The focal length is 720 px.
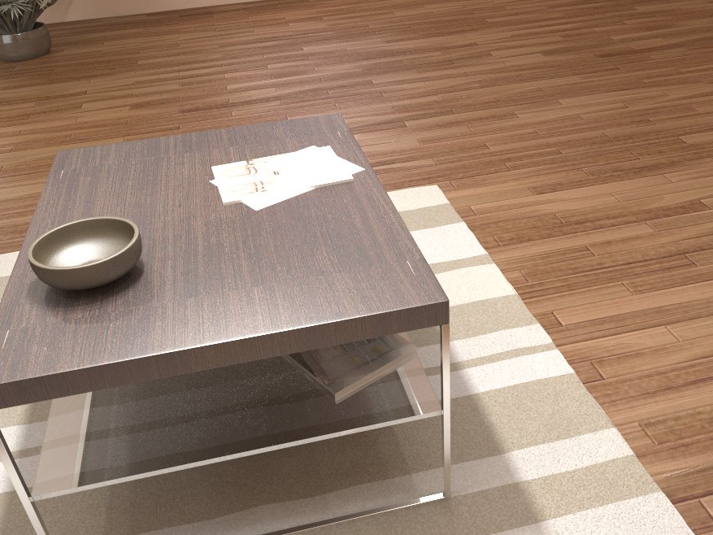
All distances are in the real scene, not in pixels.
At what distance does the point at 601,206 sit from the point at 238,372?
5.73ft

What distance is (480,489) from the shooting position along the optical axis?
1.66 meters

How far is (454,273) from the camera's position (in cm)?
246

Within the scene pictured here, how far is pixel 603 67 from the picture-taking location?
4300 millimetres

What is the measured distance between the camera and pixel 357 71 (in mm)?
4589

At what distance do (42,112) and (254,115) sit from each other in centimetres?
132

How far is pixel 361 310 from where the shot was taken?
135 cm

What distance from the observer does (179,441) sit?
4.92ft

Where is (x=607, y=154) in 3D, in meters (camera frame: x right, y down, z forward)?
(1.13, -0.51, 3.23)

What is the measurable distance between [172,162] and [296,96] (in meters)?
2.32

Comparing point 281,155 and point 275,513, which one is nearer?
point 275,513

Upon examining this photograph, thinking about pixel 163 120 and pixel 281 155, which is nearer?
pixel 281 155

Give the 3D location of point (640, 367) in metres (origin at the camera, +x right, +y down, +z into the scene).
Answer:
(0.79, 0.28, 1.99)

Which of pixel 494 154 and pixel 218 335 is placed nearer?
pixel 218 335

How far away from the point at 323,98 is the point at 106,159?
7.37ft

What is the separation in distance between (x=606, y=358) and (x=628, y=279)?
443 millimetres

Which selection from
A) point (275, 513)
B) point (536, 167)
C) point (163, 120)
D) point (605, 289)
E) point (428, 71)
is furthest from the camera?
point (428, 71)

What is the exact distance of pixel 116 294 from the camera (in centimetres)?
146

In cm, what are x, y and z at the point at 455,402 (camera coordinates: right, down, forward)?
(27, 36, 191)

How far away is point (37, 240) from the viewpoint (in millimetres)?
1511

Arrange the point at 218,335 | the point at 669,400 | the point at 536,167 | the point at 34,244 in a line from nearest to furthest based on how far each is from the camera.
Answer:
the point at 218,335 → the point at 34,244 → the point at 669,400 → the point at 536,167

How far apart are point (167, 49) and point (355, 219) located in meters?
4.24

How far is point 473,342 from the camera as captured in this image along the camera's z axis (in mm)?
2128
